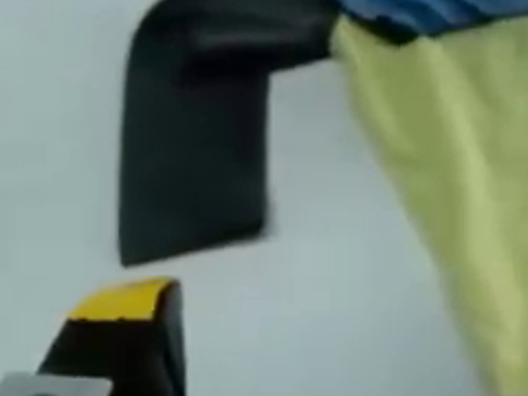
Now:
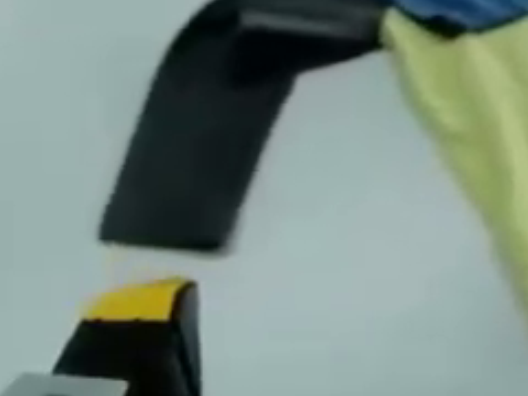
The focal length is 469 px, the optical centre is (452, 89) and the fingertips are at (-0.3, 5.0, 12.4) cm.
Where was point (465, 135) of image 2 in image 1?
[416, 156]
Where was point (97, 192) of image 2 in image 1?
[83, 187]
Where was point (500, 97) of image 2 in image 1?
[457, 112]
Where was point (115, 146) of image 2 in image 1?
[103, 137]
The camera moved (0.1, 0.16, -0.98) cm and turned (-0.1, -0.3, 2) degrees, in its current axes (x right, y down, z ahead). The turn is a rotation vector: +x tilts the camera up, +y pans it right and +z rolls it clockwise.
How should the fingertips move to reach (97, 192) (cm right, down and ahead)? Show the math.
Same point in image 1: (83, 187)
Lens distortion: too large to triangulate
Estimated depth ~ 21.5 cm
Right of the camera ~ -21.2 cm
Down from the camera ~ 6.1 cm
From the fingertips = (right, down, depth) - fingertips = (-21.2, 6.1, 21.5) - (-0.3, 5.0, 12.4) = (-20.9, 1.1, 9.1) cm
Is that point where the fingertips would close? no
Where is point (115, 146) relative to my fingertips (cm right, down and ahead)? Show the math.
Same point in image 1: (103, 137)
Lens distortion: too large to triangulate
Estimated depth ~ 24.1 cm
Right of the camera ~ -21.6 cm
Down from the camera ~ 3.6 cm
From the fingertips = (right, down, depth) - fingertips = (-21.6, 3.6, 24.1) - (-0.3, 5.0, 12.4) = (-21.3, -1.4, 11.7) cm
Is that point where the fingertips would close? no
